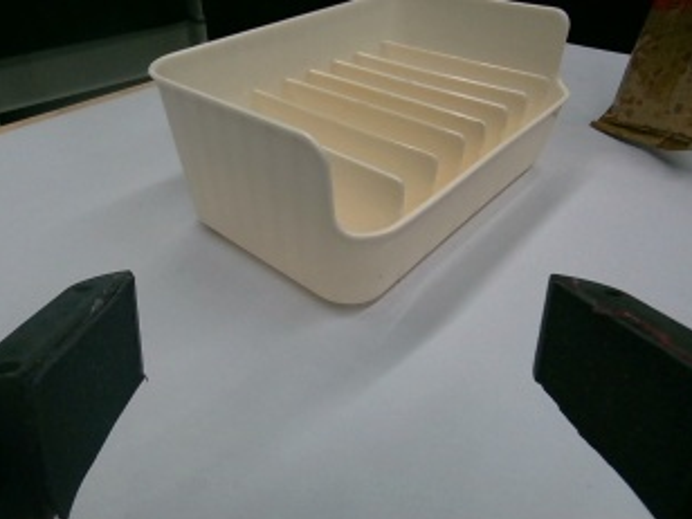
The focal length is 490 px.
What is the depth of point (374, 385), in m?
0.21
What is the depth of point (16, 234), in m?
0.30
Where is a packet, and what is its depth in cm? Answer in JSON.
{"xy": [684, 77], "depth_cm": 31.5}
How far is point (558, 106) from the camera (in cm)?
29.4
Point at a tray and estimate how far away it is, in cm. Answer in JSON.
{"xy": [266, 183], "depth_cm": 21.7}
